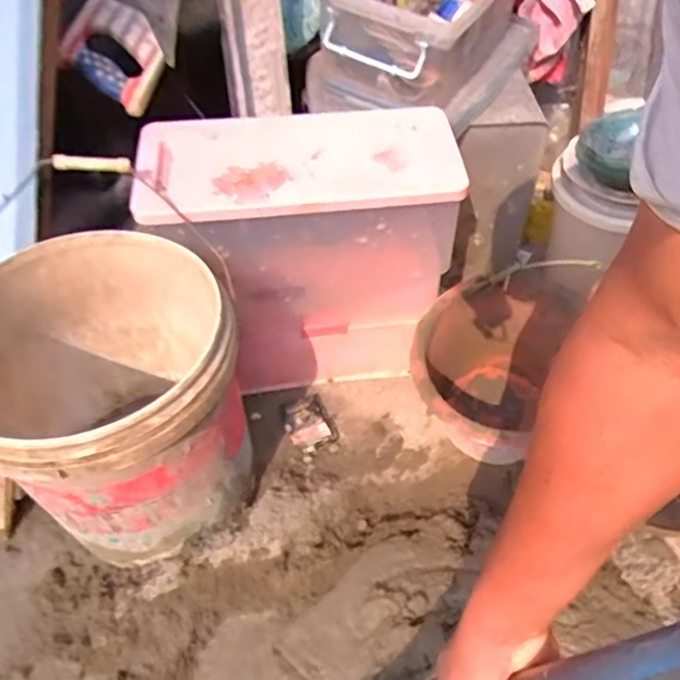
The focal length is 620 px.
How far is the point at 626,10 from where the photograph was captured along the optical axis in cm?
130.6

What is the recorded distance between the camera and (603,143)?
0.987m

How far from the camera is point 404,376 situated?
3.568 feet

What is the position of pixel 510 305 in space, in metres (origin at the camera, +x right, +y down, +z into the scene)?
(0.266, -0.053, 0.947)

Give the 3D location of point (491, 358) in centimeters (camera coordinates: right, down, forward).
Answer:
(26.2, 3.2, 105.3)

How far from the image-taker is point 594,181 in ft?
3.223

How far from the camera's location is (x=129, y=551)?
81.5 cm

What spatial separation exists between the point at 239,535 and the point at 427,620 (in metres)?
0.269

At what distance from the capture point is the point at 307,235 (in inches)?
32.35

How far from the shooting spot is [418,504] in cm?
92.8

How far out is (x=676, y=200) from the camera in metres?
0.255

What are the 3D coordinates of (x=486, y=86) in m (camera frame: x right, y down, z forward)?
(0.222, -0.382, 0.937)

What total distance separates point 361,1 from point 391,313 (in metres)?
0.436

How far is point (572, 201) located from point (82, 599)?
93.4 cm

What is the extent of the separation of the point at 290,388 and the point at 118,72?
0.525m

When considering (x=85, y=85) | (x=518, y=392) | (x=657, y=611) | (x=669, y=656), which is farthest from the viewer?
(x=518, y=392)

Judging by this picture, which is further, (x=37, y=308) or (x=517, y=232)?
(x=517, y=232)

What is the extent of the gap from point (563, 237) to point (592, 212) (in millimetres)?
234

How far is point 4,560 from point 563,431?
2.804 feet

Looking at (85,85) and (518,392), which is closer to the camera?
(85,85)

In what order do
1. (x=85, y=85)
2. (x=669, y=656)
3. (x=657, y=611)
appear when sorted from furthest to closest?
(x=85, y=85)
(x=657, y=611)
(x=669, y=656)

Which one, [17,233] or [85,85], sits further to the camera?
[85,85]

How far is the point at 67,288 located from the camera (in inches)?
33.15
